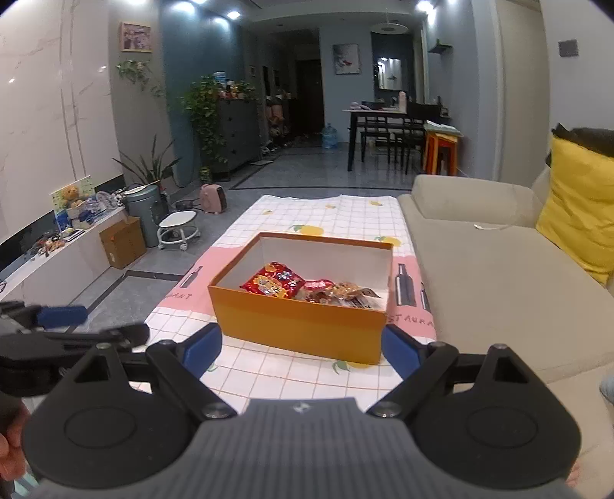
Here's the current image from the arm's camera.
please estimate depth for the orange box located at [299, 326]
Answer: around 441 mm
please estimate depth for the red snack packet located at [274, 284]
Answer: around 535 mm
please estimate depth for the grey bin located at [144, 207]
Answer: around 1674 mm
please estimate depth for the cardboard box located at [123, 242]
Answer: around 1574 mm
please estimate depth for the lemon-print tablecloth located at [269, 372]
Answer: around 442 mm
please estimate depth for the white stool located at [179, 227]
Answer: around 1685 mm
